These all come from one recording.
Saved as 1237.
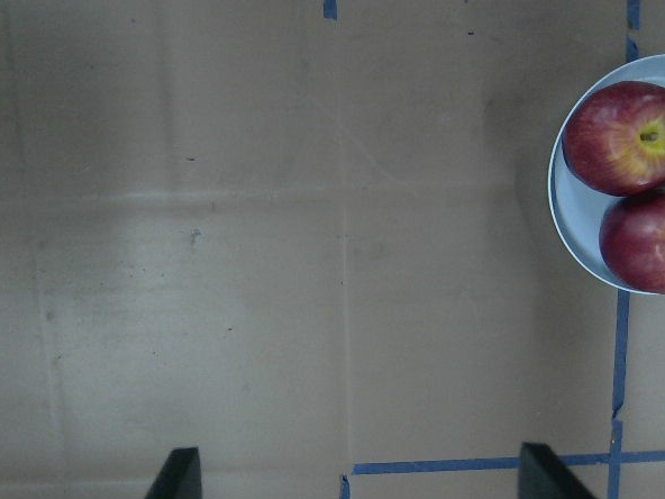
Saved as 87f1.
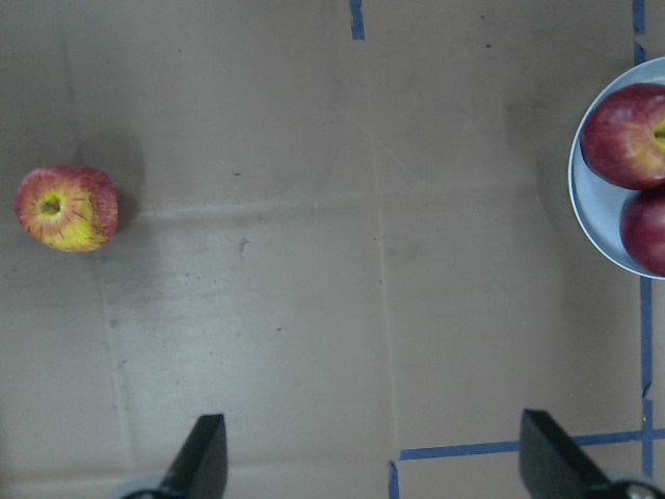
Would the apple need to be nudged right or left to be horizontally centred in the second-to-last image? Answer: Left.
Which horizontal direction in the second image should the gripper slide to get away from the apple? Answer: Right.
